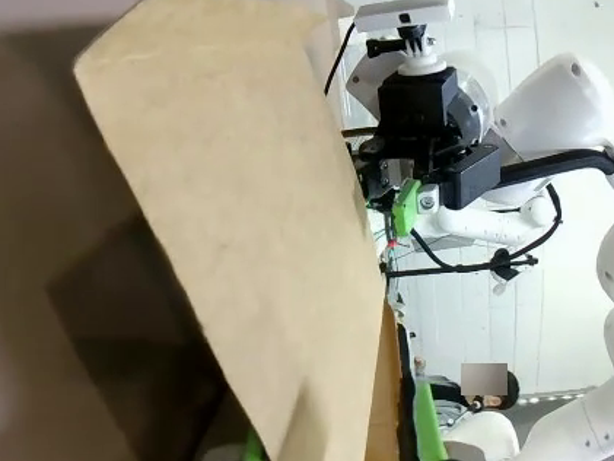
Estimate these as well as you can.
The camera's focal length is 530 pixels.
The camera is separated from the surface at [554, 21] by 275 cm.
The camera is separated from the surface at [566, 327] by 348 cm.
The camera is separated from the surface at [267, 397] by 13 cm.
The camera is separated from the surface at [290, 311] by 17 cm.
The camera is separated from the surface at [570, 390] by 367 cm.
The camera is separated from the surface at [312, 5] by 65 cm.
